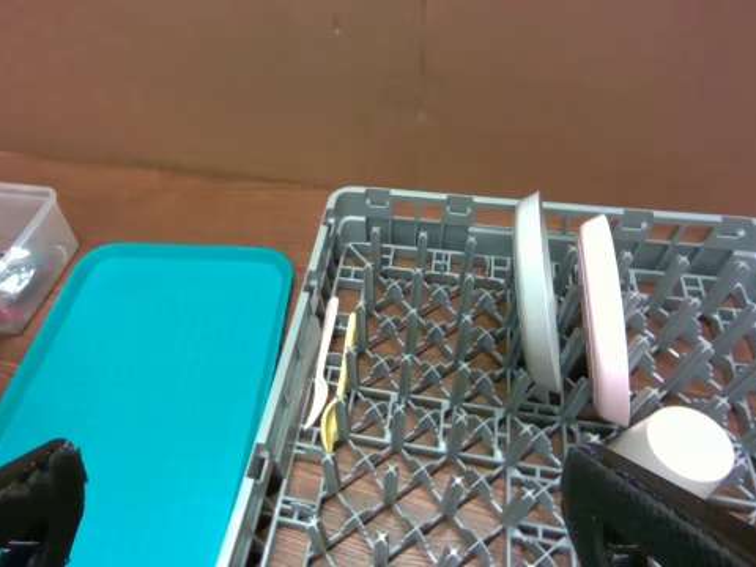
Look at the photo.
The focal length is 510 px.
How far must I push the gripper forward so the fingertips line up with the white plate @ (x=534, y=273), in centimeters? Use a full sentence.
Moving straight along its axis, the tool tip reaches the level of the white plate @ (x=534, y=273) after 28.9 centimeters.
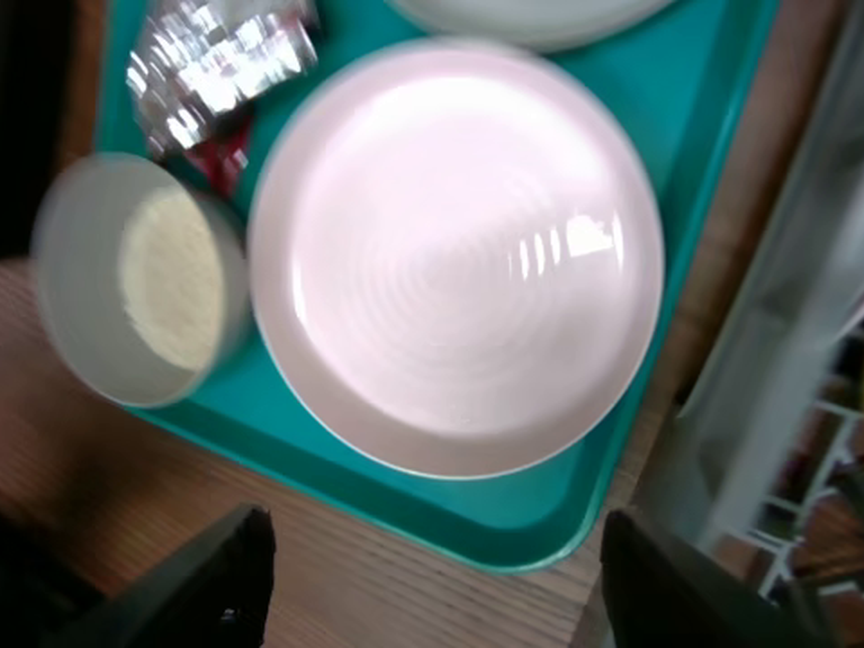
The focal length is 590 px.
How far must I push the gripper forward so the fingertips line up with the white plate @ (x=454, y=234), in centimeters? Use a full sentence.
Moving straight along its axis, the tool tip reaches the level of the white plate @ (x=454, y=234) after 18.5 centimeters.
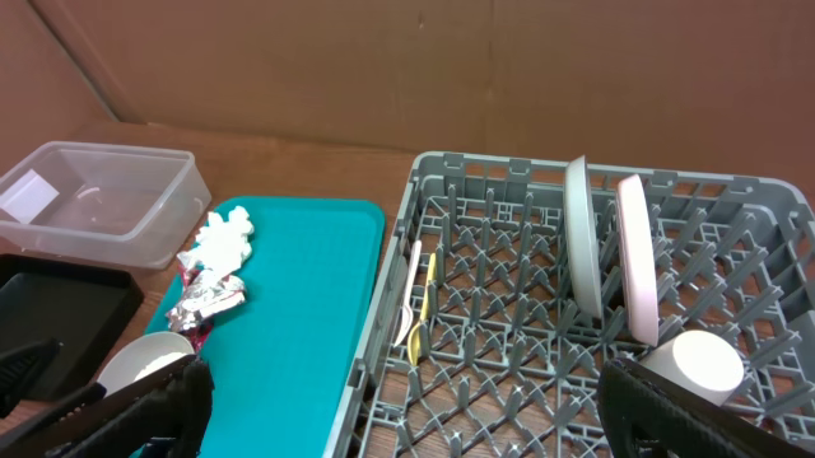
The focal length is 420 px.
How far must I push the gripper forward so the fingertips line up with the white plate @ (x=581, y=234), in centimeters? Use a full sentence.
Moving straight along its axis, the tool tip reaches the level of the white plate @ (x=581, y=234) after 28.1 centimeters.
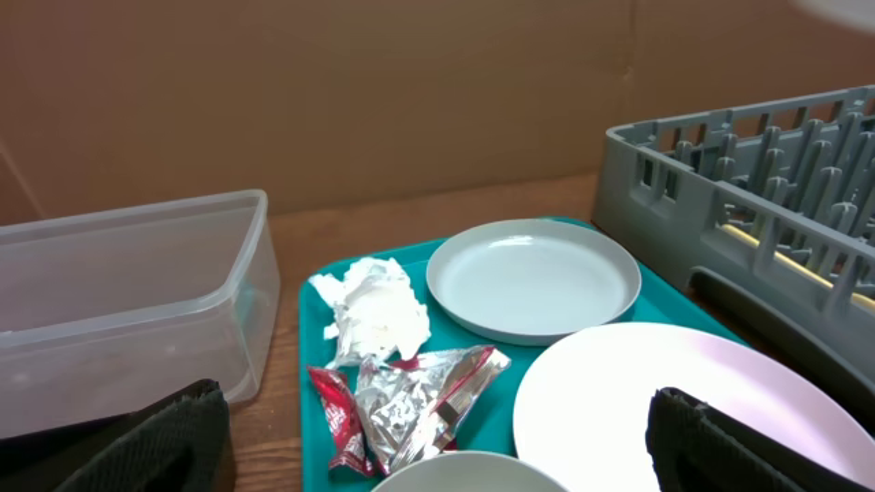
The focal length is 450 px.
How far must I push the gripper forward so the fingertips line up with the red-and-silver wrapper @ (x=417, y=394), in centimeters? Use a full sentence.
Moving straight along its axis, the tool tip reaches the level of the red-and-silver wrapper @ (x=417, y=394) after 13.6 centimeters.
